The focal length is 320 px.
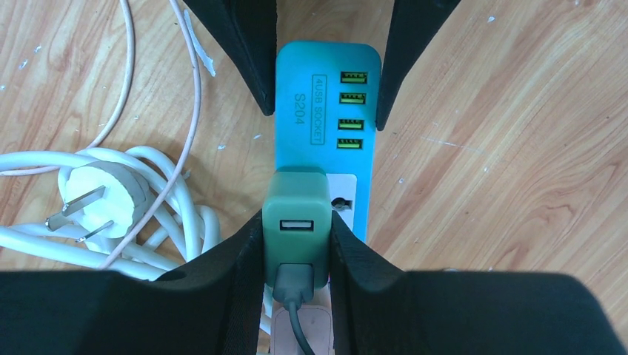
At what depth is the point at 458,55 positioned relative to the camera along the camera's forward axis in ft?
0.60

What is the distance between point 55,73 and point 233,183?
10.6cm

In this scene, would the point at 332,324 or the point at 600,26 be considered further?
the point at 600,26

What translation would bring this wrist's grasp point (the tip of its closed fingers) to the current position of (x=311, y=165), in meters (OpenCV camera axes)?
(0.006, -0.024, 0.003)

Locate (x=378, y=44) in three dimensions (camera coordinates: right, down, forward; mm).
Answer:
(37, -72, 175)

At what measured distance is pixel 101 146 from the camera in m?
0.17

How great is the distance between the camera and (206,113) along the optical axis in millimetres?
175

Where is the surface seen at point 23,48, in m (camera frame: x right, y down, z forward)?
(-0.142, -0.063, 0.156)

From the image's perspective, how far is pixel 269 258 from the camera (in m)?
0.12

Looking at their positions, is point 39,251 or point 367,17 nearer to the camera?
point 39,251

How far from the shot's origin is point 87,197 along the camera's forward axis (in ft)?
0.44

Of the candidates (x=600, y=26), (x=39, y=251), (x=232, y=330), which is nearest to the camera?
(x=232, y=330)

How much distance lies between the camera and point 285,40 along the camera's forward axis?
16.9 centimetres

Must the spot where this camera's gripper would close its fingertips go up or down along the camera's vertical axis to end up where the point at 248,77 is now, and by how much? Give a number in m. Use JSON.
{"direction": "up", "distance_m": 0.059}

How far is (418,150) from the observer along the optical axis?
196 millimetres

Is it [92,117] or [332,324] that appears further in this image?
[92,117]

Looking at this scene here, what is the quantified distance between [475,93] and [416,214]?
8.3cm

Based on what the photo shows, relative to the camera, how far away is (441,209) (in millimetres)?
210

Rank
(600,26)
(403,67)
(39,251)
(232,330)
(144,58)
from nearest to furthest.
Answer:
(232,330), (403,67), (39,251), (144,58), (600,26)

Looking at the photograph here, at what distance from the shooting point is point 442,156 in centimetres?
19.9

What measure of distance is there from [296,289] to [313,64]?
9.3 centimetres

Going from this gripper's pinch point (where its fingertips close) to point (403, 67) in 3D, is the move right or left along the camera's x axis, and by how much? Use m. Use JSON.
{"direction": "right", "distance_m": 0.038}

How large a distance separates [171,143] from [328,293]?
0.12 metres

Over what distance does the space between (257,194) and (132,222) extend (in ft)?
0.23

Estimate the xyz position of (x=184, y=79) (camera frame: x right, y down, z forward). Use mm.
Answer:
(-68, -51, 169)

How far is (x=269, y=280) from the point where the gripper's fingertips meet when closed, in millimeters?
35

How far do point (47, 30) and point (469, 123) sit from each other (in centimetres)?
23.3
